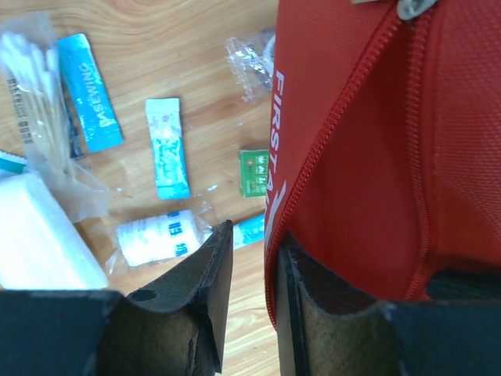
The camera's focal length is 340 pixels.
How much reach is still needed along the approach axis to get level with the white gauze pack at (8, 215)? Answer in cm.
4.0
The gripper needs to line up with the white gauze pack at (8, 215); what side-to-side move does that take? Answer in cm. Use signs: + is left.
15.5
